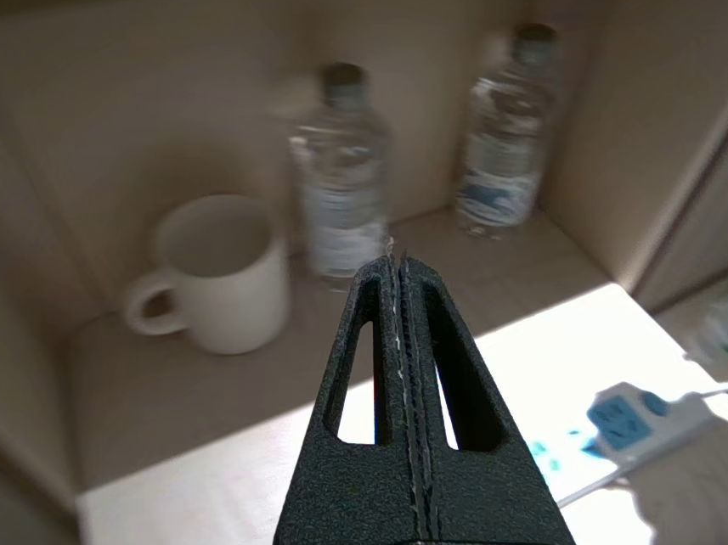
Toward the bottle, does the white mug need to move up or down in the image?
up
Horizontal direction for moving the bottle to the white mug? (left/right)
left
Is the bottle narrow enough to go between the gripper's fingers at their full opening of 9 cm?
yes
